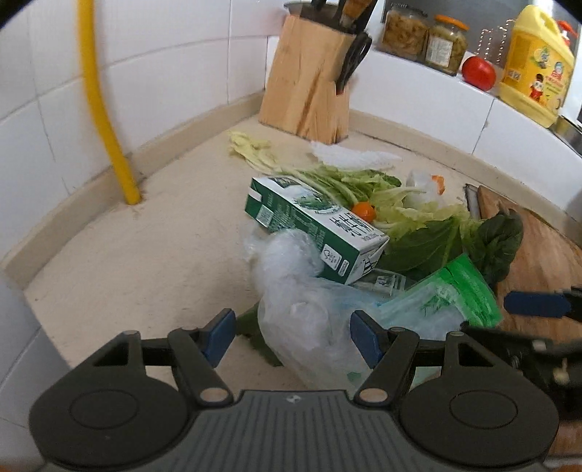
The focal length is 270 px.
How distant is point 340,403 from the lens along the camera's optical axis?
0.057 m

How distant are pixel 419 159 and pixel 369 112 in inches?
5.20

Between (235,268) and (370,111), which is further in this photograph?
(370,111)

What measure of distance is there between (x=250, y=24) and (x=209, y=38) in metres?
0.113

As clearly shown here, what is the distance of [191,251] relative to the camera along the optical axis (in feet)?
0.816

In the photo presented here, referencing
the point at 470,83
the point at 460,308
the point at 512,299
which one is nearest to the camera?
the point at 512,299

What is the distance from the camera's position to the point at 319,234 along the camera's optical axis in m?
0.210

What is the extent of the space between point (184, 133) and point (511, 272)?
1.564ft

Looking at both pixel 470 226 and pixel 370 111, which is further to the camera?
pixel 370 111

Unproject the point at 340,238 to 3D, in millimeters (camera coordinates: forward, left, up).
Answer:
(198, -34, 10)

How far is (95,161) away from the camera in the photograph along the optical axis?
249 millimetres

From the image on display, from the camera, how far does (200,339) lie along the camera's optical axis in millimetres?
97

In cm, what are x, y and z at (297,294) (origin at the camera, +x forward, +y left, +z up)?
(14.0, -0.2, -2.2)

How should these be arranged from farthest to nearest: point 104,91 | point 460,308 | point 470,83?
point 470,83, point 104,91, point 460,308

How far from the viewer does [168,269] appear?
231 millimetres

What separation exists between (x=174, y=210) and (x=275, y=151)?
0.605ft

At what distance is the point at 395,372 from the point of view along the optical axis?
0.226ft

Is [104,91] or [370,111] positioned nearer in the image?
[104,91]

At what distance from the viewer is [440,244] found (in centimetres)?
22.8

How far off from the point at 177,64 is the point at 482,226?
1.380ft

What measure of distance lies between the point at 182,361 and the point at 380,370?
0.059 metres

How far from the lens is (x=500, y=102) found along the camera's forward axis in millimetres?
316

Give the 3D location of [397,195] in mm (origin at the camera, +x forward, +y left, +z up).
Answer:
(249, -102, 55)
